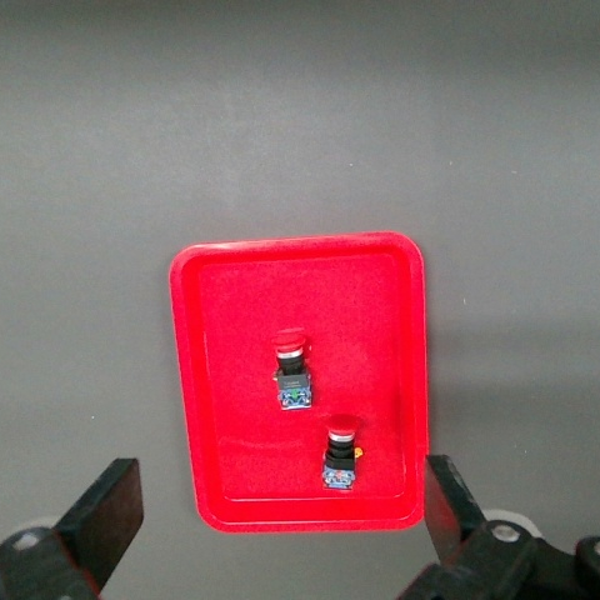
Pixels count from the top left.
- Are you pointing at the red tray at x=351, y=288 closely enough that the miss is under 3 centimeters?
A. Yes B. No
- B
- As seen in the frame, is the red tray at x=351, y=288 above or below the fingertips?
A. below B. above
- B
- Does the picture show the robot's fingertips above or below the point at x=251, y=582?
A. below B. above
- B
